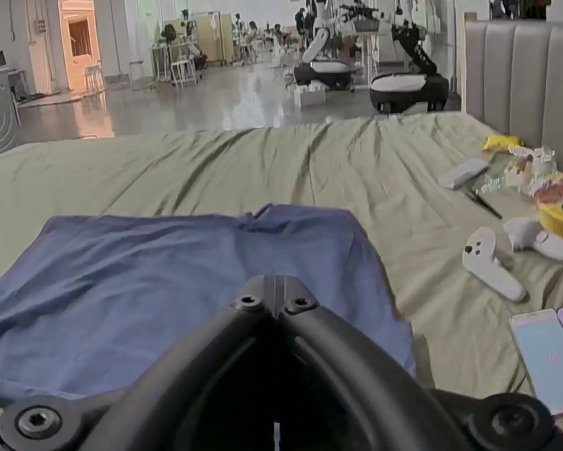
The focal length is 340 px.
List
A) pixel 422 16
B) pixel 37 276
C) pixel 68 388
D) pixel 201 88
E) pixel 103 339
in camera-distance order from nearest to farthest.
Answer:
pixel 68 388, pixel 103 339, pixel 37 276, pixel 422 16, pixel 201 88

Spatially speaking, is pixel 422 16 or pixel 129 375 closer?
pixel 129 375

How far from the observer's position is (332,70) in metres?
3.788

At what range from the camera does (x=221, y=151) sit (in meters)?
0.990

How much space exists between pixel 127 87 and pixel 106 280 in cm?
657.8

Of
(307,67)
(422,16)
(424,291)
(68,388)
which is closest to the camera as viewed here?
(68,388)

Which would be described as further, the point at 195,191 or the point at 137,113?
the point at 137,113

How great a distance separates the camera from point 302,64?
153.71 inches

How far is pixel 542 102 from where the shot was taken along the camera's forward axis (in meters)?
0.651

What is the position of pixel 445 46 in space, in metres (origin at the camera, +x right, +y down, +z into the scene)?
(1.858, -1.865, 3.140)

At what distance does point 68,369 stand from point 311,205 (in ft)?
1.676

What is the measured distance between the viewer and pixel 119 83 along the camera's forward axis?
6278 mm

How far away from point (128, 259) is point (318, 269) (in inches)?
12.50

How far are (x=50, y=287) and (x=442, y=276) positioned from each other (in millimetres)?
603

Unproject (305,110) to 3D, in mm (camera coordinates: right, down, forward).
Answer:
(250, -1162, 3362)

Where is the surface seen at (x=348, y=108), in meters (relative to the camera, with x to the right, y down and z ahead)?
(0.680, -1.132, 3.219)

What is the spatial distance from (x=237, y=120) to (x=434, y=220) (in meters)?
3.003

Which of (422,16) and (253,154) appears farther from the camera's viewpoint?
(422,16)

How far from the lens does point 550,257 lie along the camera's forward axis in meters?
0.445

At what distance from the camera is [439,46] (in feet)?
10.840

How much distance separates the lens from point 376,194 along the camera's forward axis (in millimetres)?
697

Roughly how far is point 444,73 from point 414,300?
12.157 ft

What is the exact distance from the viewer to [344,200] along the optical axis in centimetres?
69.3
